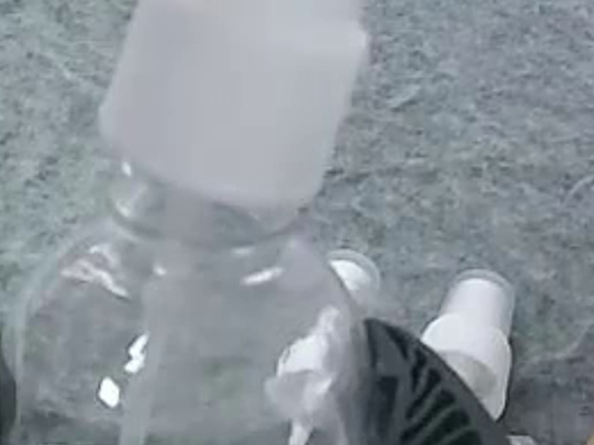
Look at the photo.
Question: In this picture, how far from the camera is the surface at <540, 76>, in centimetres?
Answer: 39.3 cm

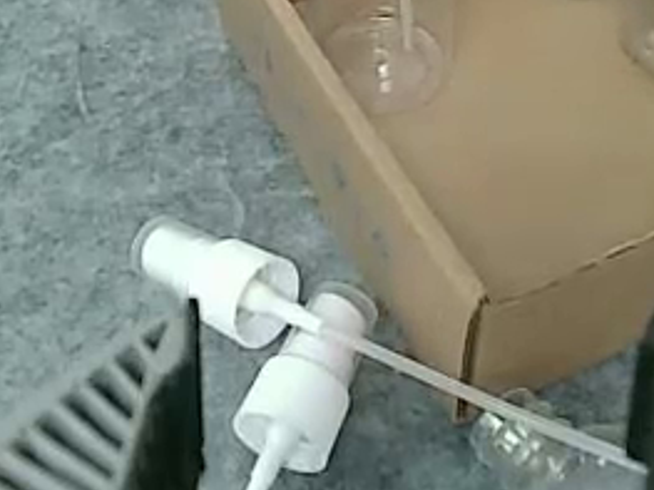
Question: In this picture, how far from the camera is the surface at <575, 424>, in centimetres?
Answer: 26.1 cm

